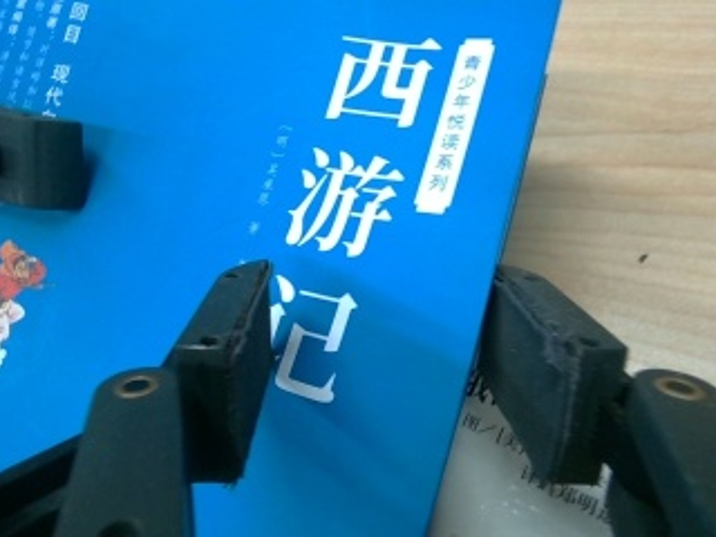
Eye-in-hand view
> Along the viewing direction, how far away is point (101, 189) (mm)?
about 146 mm
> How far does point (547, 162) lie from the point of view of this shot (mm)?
about 165 mm
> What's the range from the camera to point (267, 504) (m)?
about 0.095 m
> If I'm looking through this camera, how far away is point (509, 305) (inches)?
about 3.4 in
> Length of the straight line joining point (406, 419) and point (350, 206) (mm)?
about 44 mm
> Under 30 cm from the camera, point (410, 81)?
yes
